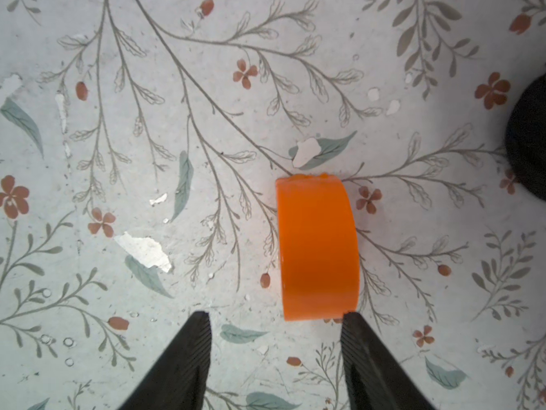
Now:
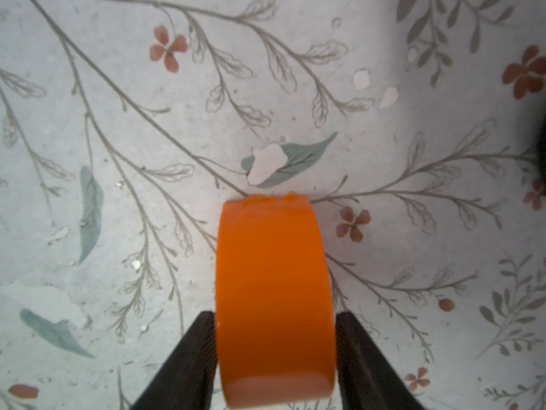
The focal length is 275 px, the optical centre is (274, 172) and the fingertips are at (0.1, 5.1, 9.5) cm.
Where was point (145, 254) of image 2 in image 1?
[217, 216]
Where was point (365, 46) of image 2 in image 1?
[375, 72]
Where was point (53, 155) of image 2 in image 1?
[164, 142]
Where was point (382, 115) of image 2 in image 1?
[388, 119]
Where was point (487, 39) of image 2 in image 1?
[461, 67]
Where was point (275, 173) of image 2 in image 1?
[312, 159]
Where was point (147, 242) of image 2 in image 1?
[220, 207]
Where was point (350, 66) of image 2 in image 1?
[365, 86]
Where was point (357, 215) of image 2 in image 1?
[371, 192]
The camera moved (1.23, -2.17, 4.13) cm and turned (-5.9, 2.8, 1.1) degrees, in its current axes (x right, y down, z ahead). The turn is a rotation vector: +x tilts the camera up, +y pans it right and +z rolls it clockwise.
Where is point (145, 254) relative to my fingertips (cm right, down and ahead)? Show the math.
In image 1: (217, 216)
Lens distortion: small
With the camera's turn undone = (217, 216) rotated by (5.9, -2.8, -1.1) degrees = (204, 189)
Parallax in y = 189 - 254 = -65 px
Pixels from centre = 189 - 172 = 17 px
Depth = (focal length · move down - pixels from centre · move ahead) / parallax = (275 · (-2.17) - 17 · 4.13) / (-65) = (-596.75 - 70.21) / (-65) = -666.96 / (-65) = 10.3 cm
Right of the camera ≈ -4.9 cm
Down from the camera ≈ 2.9 cm
From the fingertips = (right, down, depth) - fingertips = (-4.9, 2.9, 10.3) - (0.1, 5.1, 9.5) = (-5.0, -2.2, 0.8) cm
Between the fingers? no
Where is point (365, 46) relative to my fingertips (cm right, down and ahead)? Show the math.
In image 1: (375, 72)
Lens distortion: small
With the camera's turn undone = (375, 72) rotated by (5.9, -2.8, -1.1) degrees = (362, 39)
Parallax in y = 39 - 46 = -7 px, too small to triangulate
Depth ≈ 9.3 cm
Right of the camera ≈ 3.1 cm
Down from the camera ≈ -4.0 cm
From the fingertips = (right, down, depth) - fingertips = (3.1, -4.0, 9.3) - (0.1, 5.1, 9.5) = (3.0, -9.1, -0.2) cm
Between the fingers? no
